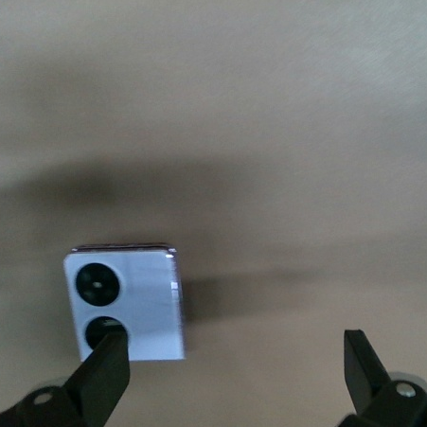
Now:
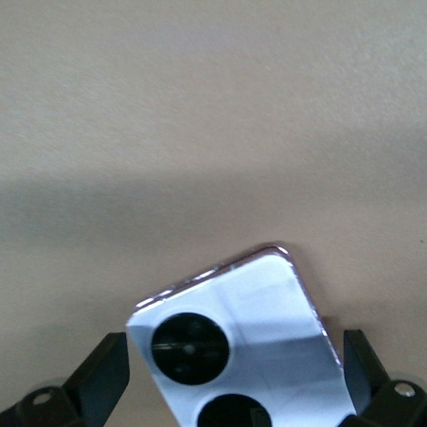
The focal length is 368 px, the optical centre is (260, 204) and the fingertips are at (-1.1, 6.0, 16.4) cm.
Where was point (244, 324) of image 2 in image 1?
[134, 283]
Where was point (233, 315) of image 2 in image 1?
[129, 276]
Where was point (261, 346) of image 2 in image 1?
[143, 296]
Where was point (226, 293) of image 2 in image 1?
[131, 262]
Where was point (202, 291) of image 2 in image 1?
[117, 256]
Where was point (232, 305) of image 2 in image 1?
[131, 270]
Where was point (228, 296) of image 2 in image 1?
[131, 265]
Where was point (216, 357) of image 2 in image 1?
[111, 294]
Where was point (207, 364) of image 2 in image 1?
[104, 296]
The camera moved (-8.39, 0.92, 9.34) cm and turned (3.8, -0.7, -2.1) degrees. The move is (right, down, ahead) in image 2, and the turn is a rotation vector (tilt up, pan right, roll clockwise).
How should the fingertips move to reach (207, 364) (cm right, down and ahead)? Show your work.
In image 1: (104, 296)
Lens distortion: small
Without the rotation = (104, 296) rotated by (-3.8, 0.7, 2.1) degrees = (103, 316)
Disparity in x = 103 - 207 = -104 px
Pixels from centre = 103 - 260 = -157 px
Depth = (focal length · move right - pixels from centre · move ahead) / disparity = (368 · (-8.39) - (-157) · 9.34) / (-104) = (-3087.52 - (-1466.38)) / (-104) = -1621.14 / (-104) = 15.6 cm
Right of the camera = (x - centre x) · depth / focal length = (207 - 260) · 15.6 / 368 = -2.2 cm
Down from the camera = (y - centre y) · depth / focal length = (364 - 204) · 15.6 / 368 = 6.8 cm
From the fingertips = (right, down, depth) - fingertips = (-2.2, 6.8, 15.6) - (-1.1, 6.0, 16.4) = (-1.1, 0.8, -0.8) cm
If I closed now, would that point be between the fingertips? yes
